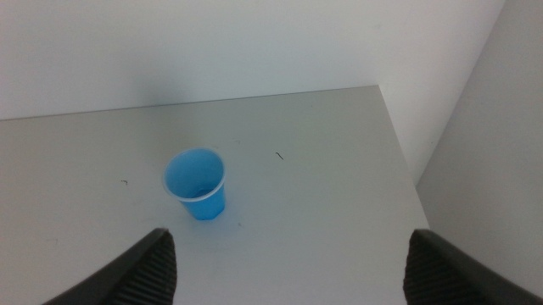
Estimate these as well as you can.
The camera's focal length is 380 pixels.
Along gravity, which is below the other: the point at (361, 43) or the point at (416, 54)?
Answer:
The point at (416, 54)
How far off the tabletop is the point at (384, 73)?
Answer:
2.5 cm
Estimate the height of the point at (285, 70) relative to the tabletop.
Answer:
5.1 cm
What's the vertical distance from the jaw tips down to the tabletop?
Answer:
33.3 cm
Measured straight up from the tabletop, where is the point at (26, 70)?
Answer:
10.1 cm
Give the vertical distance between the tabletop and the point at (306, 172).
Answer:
0.0 cm
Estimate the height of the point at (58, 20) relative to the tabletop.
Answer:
17.2 cm
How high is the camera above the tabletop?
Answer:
44.8 cm
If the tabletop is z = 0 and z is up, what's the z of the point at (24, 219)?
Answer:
0.0 cm
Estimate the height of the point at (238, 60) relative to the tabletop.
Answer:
8.1 cm
